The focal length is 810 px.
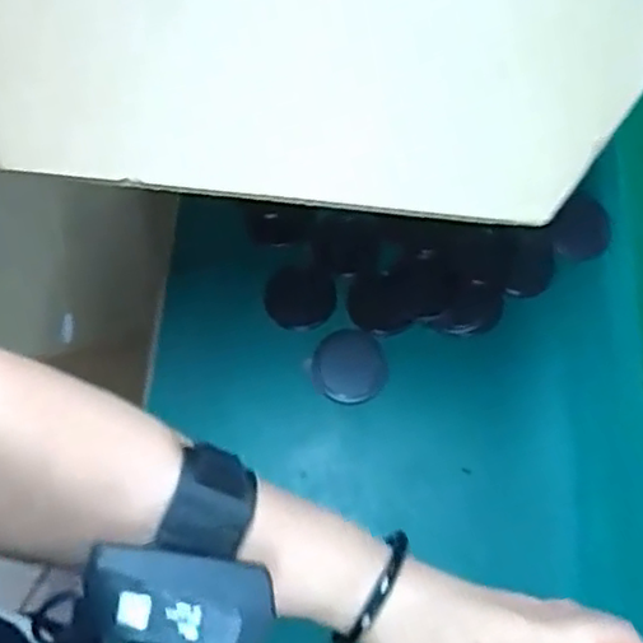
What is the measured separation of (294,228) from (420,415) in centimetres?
16.5

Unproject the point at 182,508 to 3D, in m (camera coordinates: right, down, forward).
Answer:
(-0.057, 0.076, 0.331)

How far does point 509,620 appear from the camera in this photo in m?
0.351

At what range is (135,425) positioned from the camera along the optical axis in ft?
1.113

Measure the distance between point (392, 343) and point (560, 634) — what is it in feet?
0.867

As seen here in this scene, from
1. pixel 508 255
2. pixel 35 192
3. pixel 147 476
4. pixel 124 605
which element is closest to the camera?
pixel 124 605

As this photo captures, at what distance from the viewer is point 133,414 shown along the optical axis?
342 millimetres

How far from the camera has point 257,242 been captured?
0.600m

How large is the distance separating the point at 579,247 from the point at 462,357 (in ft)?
0.411

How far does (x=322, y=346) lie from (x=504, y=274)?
142mm

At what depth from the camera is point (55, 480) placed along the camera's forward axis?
1.037 feet

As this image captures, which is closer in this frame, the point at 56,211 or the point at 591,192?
the point at 591,192

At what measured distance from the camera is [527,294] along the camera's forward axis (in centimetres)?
59.1

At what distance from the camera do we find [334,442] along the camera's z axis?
1.828 feet

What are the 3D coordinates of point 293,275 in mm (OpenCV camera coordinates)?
(-21, -34, 597)

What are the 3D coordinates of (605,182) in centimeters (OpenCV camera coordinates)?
(21.0, -10.3, 60.1)

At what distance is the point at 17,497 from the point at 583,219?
44.3 cm

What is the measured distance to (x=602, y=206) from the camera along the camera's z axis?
0.597m

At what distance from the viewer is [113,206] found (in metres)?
1.244

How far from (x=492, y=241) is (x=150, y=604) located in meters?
0.385

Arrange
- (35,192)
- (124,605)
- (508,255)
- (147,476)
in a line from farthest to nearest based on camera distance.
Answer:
(35,192) > (508,255) > (147,476) > (124,605)

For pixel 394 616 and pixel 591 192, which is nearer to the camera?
pixel 394 616

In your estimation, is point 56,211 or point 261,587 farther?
point 56,211
